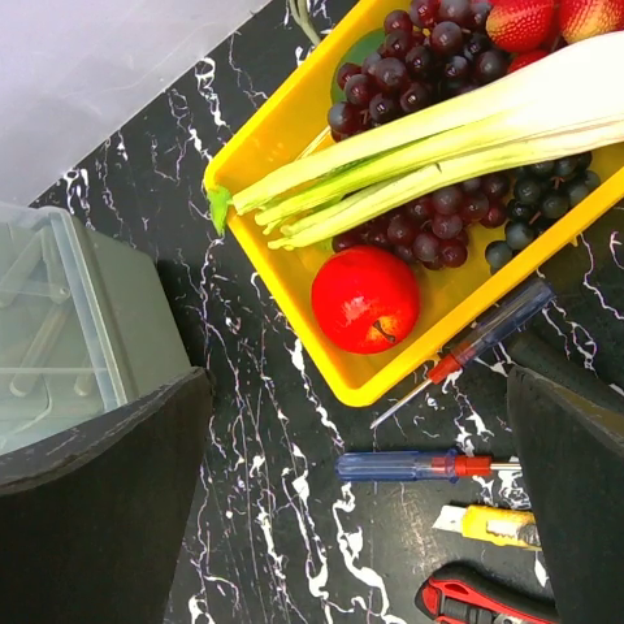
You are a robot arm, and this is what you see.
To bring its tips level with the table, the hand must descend 23.9 centimetres.
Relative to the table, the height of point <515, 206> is 4.1 centimetres.
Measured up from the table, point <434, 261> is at 3.5 centimetres.
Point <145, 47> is 5.0 centimetres above the table.
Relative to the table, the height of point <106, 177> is 0.0 centimetres.
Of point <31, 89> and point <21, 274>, point <31, 89> is lower.
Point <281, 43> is 0.0 centimetres above the table.
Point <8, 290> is 16.2 centimetres above the table.
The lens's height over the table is 37.4 centimetres.
